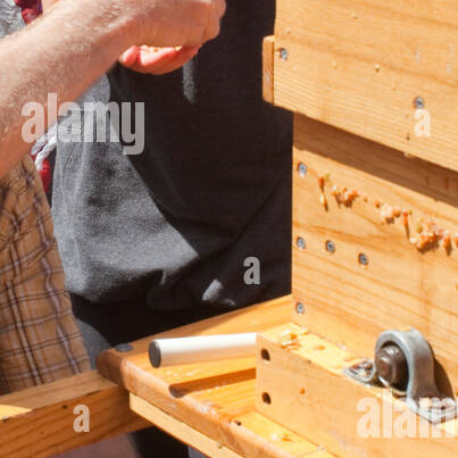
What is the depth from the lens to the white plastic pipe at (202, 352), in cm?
154.0
